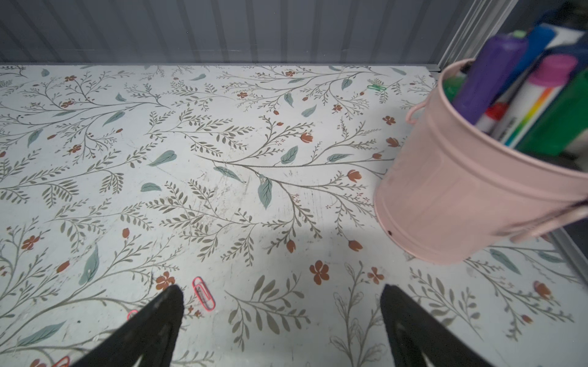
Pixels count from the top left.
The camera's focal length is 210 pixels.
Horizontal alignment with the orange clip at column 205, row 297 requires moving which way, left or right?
Left, that's it.
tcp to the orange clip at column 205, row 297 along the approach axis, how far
Around 4.3 cm forward.
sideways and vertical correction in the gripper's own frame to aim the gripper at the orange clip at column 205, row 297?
It's 6.3 cm left and 6.2 cm down.
